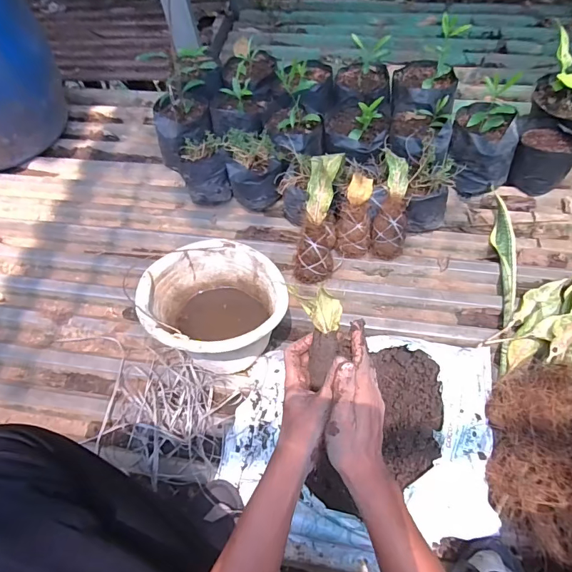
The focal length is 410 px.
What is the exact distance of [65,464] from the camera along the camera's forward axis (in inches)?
15.63

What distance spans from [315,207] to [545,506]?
2.032 feet

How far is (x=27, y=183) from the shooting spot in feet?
3.839

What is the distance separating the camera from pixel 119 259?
969mm

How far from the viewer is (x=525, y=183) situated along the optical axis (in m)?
0.978

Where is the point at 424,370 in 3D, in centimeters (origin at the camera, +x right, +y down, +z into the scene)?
(23.8, 14.5, 68.9)

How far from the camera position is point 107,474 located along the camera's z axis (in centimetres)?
46.7

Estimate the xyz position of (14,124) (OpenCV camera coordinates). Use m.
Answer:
(-0.717, -0.427, 1.134)

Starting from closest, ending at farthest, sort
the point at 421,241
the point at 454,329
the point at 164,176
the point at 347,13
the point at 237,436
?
1. the point at 237,436
2. the point at 454,329
3. the point at 421,241
4. the point at 164,176
5. the point at 347,13

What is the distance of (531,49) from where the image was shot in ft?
4.240

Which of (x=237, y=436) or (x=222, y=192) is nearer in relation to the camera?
(x=237, y=436)

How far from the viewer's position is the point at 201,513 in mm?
648

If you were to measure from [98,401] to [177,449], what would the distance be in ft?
0.653

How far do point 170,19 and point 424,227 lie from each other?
87.8cm

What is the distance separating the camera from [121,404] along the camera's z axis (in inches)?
31.20

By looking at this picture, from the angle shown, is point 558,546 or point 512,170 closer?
point 558,546

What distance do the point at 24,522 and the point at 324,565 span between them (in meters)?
0.456

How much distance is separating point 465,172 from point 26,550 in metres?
0.989

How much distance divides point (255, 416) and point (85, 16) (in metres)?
1.784

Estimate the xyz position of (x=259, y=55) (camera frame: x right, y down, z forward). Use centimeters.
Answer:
(-6.8, -62.5, 113.5)

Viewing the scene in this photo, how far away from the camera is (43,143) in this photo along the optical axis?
1.221 m

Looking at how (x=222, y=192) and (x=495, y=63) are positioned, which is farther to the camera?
(x=495, y=63)

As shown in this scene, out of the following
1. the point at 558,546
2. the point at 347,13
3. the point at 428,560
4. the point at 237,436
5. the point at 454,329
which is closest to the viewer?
the point at 428,560
